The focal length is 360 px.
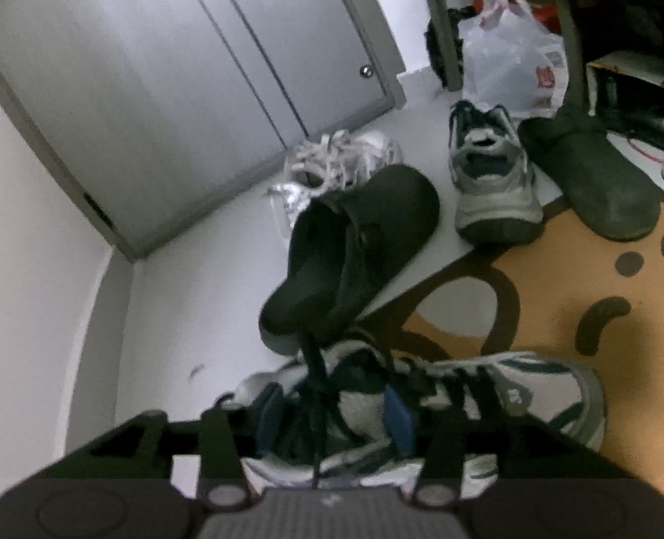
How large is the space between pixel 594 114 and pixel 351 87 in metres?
0.487

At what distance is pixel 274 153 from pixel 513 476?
0.755 m

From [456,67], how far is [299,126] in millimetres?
385

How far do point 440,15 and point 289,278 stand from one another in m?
0.674

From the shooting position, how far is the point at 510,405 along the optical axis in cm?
16.6

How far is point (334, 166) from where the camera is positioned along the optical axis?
446 millimetres

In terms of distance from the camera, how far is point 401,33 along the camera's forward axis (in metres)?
0.649

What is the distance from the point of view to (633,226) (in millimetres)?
250

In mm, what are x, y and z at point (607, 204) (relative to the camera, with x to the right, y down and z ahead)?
(261, -71, 262)

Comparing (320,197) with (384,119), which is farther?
(384,119)

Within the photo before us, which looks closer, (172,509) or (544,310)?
(172,509)

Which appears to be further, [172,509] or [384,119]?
[384,119]

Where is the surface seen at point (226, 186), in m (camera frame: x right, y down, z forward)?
(-0.223, -0.180, 0.727)

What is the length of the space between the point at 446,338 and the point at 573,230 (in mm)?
190

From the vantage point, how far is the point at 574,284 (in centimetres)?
27.6

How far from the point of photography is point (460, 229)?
1.145ft

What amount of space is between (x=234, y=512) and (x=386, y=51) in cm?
80.9

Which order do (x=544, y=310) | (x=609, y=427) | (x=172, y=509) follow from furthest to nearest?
(x=544, y=310)
(x=609, y=427)
(x=172, y=509)

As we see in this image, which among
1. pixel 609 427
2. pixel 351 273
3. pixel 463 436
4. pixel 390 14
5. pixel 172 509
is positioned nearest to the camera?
pixel 172 509

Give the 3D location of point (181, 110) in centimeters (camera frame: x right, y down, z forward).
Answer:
(-29.7, -32.6, 62.0)

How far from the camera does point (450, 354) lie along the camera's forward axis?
0.947 feet

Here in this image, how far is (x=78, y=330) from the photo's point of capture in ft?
1.491

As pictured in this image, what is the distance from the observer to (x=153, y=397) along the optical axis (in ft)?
1.333
